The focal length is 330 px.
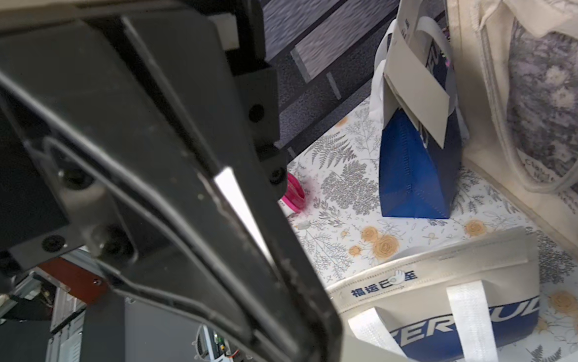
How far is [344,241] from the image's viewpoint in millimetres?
599

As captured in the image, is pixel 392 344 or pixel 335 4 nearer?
pixel 392 344

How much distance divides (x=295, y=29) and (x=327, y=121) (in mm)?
217

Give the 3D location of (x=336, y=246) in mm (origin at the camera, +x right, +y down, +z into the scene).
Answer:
(90, 116, 603)

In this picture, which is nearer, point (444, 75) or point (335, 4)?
point (444, 75)

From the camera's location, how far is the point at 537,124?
39.5 centimetres

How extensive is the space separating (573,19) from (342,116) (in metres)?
0.59

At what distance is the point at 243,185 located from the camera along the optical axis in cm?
6.6

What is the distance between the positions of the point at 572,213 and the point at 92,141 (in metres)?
0.51

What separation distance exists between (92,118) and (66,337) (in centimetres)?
106.2

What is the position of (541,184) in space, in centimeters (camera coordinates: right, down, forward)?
(31.4, 0.5, 38.9)

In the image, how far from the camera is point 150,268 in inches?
3.80

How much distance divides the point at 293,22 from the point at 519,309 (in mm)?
641

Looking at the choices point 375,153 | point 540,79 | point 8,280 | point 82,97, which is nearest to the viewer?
point 82,97

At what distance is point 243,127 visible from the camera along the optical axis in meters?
0.07

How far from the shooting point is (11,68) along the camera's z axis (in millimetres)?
71

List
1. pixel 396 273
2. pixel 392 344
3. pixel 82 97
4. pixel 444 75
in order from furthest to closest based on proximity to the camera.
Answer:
pixel 444 75
pixel 392 344
pixel 396 273
pixel 82 97

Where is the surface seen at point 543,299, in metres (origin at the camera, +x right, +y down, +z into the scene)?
(0.328, 0.141, 0.386)

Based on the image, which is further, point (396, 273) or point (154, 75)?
point (396, 273)

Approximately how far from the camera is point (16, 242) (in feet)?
0.31

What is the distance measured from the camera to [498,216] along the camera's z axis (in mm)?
478

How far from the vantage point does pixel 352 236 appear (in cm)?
59.6

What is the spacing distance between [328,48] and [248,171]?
76.5cm
